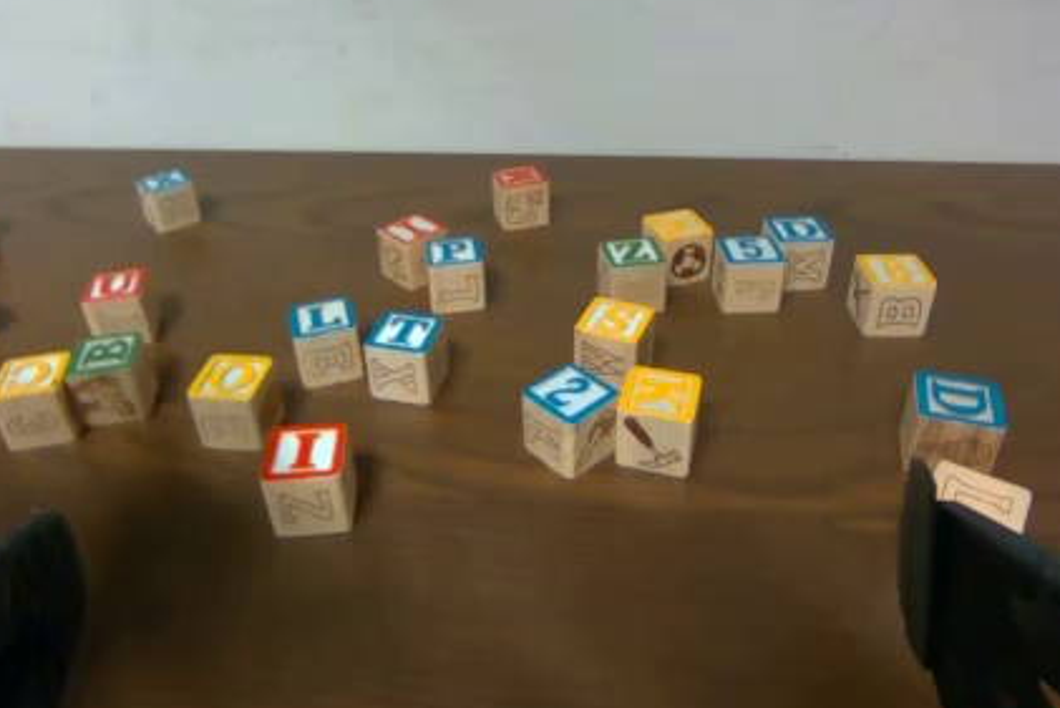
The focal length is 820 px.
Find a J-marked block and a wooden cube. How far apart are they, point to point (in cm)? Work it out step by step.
J-marked block: pixel (955, 419), depth ≈ 31.6 cm
Wooden cube: pixel (305, 479), depth ≈ 29.9 cm
Difference across the image ≈ 25.0 cm
Depth difference = 31.6 - 29.9 = 1.7 cm
Total distance = sqrt(difference across the image^2 + depth difference^2) = sqrt(25.0^2 + 1.7^2) = 25.1 cm
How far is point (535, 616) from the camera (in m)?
0.279
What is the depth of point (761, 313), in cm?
42.7
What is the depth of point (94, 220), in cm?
56.3
